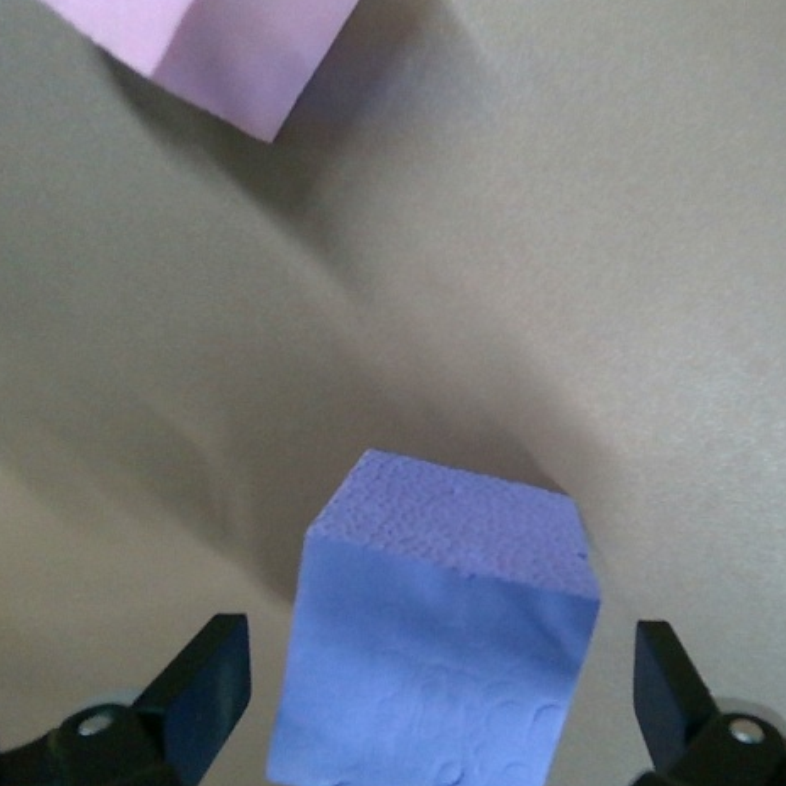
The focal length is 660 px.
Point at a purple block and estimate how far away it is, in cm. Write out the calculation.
Location: (448, 608)
Edges: (294, 611), (578, 669)
Apparent size = √((578 − 294)² + (669 − 611)²) = 290 px
True size ≈ 5.5 cm
Depth = focal length × true size / apparent size = 660 × 5.5 / 290 = 12.5 cm
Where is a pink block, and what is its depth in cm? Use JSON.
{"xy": [239, 55], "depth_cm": 12.5}
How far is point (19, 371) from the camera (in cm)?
18.2
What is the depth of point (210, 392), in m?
0.18
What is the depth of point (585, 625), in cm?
12.3
